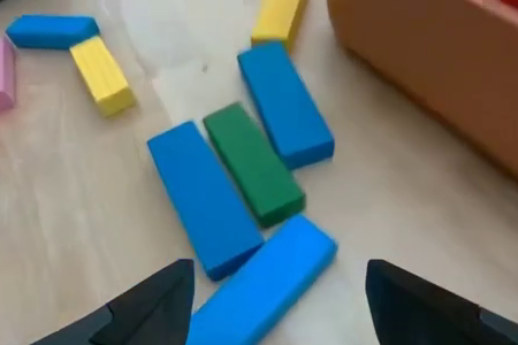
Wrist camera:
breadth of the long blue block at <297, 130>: 3.0 centimeters
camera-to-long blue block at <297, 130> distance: 19.6 centimeters
